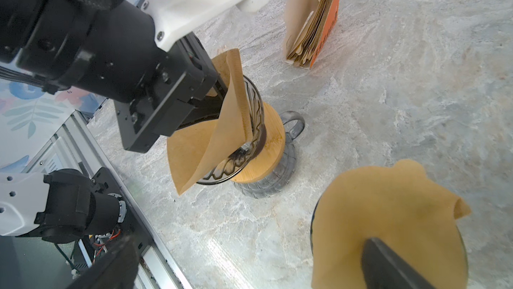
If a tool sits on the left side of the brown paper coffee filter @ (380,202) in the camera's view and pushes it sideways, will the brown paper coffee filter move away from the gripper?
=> yes
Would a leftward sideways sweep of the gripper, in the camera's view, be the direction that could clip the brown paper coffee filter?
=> no
